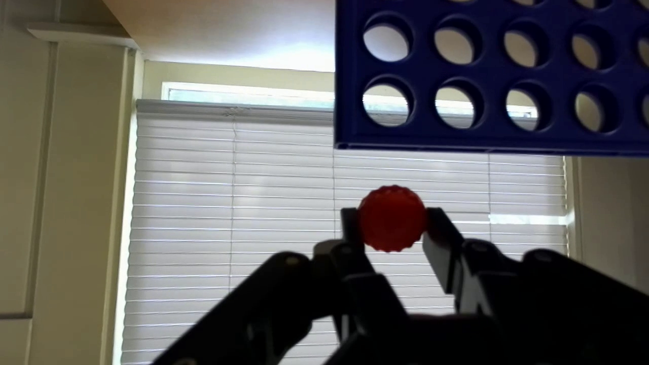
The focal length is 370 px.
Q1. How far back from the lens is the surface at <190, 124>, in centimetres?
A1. 70.1 centimetres

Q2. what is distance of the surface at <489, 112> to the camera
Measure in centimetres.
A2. 17.9 centimetres

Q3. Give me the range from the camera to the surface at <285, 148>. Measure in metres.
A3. 0.723 metres

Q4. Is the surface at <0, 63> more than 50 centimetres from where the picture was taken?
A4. yes

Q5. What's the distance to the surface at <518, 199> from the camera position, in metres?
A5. 0.792 metres

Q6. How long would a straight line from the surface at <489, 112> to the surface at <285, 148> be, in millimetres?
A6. 567 millimetres

